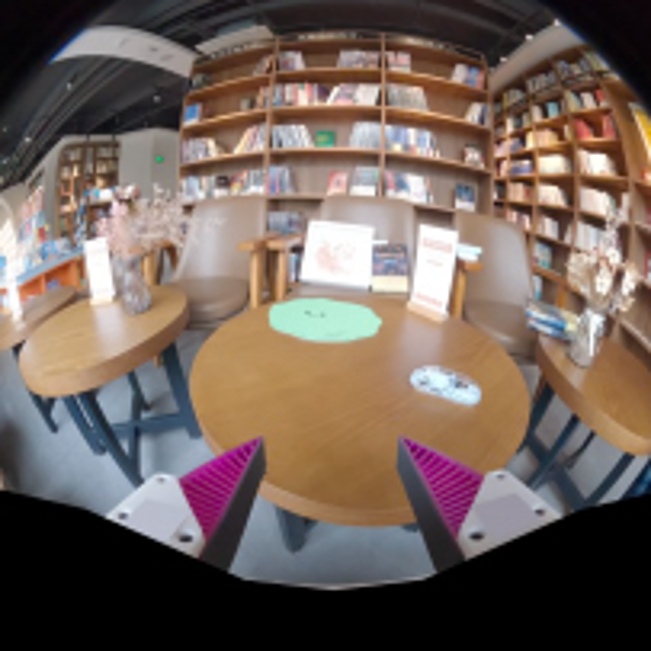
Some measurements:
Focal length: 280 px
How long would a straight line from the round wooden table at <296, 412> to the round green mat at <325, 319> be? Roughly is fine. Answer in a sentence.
The round wooden table at <296, 412> and the round green mat at <325, 319> are 297 mm apart.
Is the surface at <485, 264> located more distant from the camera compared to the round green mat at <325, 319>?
Yes.
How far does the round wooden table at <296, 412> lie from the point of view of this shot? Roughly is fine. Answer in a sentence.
Seen from the camera, the round wooden table at <296, 412> lies at a depth of 361 mm.
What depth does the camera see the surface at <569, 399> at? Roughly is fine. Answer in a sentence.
Seen from the camera, the surface at <569, 399> lies at a depth of 403 mm.
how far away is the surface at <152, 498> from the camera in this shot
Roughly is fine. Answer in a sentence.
Relative to the camera, the surface at <152, 498> sits at a depth of 74 mm.
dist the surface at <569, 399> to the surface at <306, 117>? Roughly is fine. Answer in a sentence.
A string stretched from the surface at <569, 399> to the surface at <306, 117> would measure 2484 mm.
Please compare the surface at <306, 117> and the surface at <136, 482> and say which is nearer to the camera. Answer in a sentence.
Measured from the camera, the closer of the surface at <306, 117> and the surface at <136, 482> is the surface at <136, 482>.
